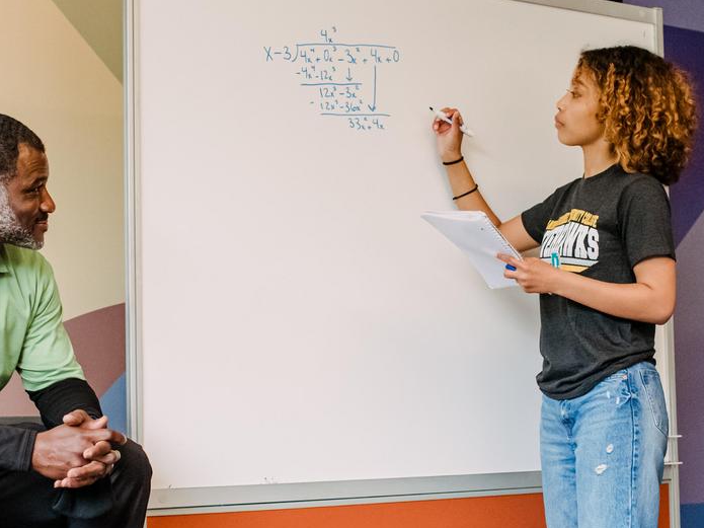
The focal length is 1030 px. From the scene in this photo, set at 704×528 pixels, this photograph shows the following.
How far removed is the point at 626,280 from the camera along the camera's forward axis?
202 centimetres

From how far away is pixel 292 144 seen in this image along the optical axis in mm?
2205

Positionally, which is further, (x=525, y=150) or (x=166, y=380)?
(x=525, y=150)

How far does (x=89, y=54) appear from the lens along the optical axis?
101 inches

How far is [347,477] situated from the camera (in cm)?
221

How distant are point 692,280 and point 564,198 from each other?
1350 millimetres

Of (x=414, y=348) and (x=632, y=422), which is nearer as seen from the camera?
(x=632, y=422)

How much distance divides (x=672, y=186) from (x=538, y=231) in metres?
1.25

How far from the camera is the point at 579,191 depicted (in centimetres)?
216

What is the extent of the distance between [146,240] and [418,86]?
752 millimetres

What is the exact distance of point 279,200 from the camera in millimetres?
2181

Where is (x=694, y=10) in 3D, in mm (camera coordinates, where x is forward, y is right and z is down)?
(3486, 1125, -836)

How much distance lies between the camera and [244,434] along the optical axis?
2100 millimetres

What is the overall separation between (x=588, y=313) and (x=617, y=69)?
0.51 meters

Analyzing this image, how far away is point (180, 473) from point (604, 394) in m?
0.83

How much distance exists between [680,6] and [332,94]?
171 centimetres

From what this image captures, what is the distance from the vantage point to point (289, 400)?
2.16 m

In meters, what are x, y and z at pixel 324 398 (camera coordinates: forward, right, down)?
(2.20, -0.06, 0.29)

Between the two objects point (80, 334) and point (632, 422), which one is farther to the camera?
point (80, 334)

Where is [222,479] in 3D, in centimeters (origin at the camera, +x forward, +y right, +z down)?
(207, -26, 44)

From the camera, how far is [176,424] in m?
2.03
